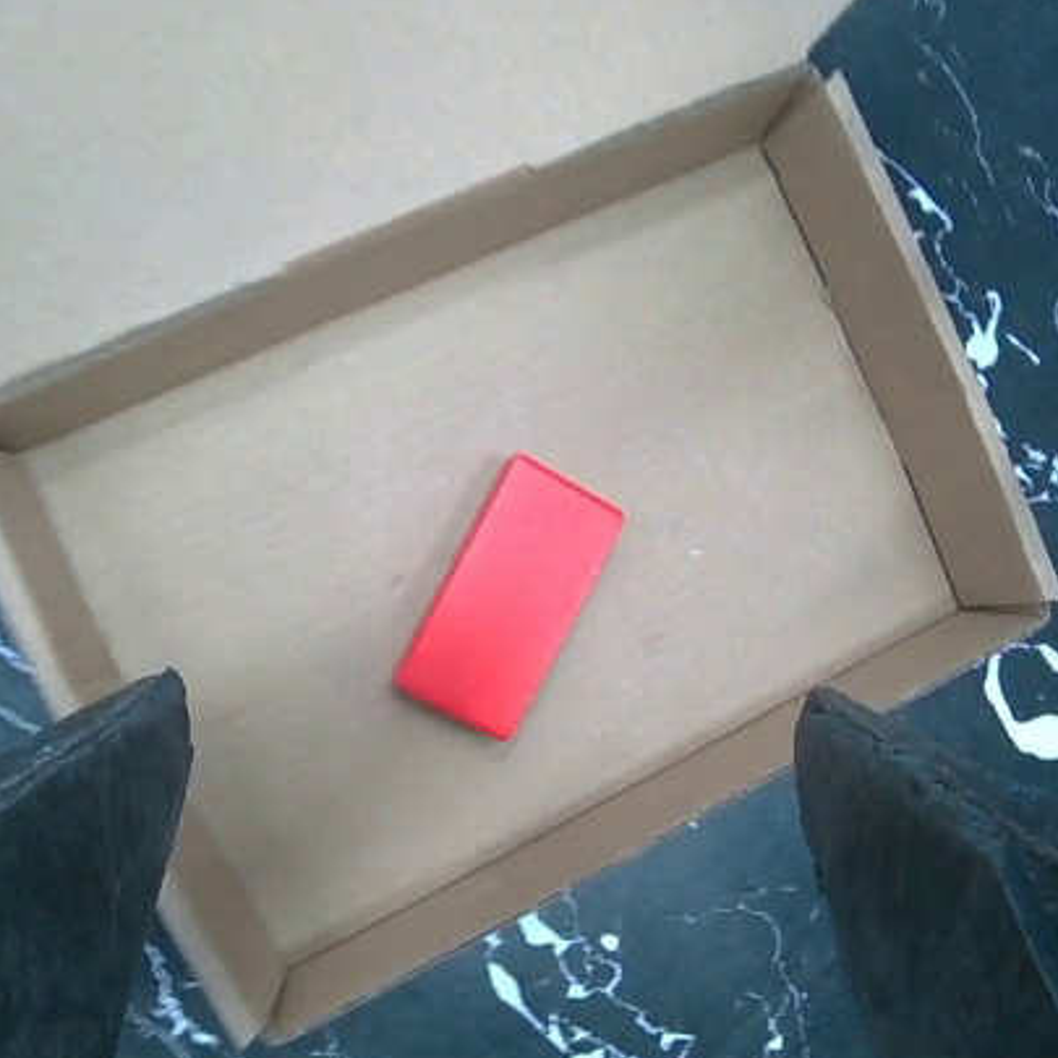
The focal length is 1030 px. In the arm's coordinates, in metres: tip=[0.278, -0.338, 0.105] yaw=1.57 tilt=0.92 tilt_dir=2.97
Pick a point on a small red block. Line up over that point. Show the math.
Small red block: at (484, 646)
Spot straight below the gripper: (418, 679)
Gap right in the picture ≈ 0.014 m
Gap up in the picture ≈ 0.007 m
Picture right, in the arm's axes = (cos(yaw), sin(yaw)) = (cos(1.57), sin(1.57)) = (0.001, 1.000)
Picture up, in the arm's axes = (-sin(yaw), cos(yaw)) = (-1.000, 0.001)
Move = gap right × picture right + gap up × picture up = 0.014 × (0.001, 1.000) + 0.007 × (-1.000, 0.001) = (-0.007, 0.014) m
Target = tip + move = (0.278, -0.338) + (-0.007, 0.014) = (0.271, -0.324) m
Length of the move = √((-0.007)² + 0.014²) = 0.016 m
Lined up already (within 0.02 m)? 0.016 < 0.02, so yes
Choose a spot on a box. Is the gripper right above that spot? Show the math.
Box: at (549, 220)
Spot straight below the gripper: (418, 679)
Gap right in the picture ≈ 0.031 m
Gap up in the picture ≈ 0.105 m
Picture right, in the arm's axes = (cos(yaw), sin(yaw)) = (cos(1.57), sin(1.57)) = (0.001, 1.000)
Picture up, in the arm's axes = (-sin(yaw), cos(yaw)) = (-1.000, 0.001)
Move = gap right × picture right + gap up × picture up = 0.031 × (0.001, 1.000) + 0.105 × (-1.000, 0.001) = (-0.105, 0.031) m
Target = tip + move = (0.278, -0.338) + (-0.105, 0.031) = (0.173, -0.307) m
Length of the move = √((-0.105)² + 0.031²) = 0.109 m
Lined up (within 0.02 m)? 0.109 ≥ 0.02, so no
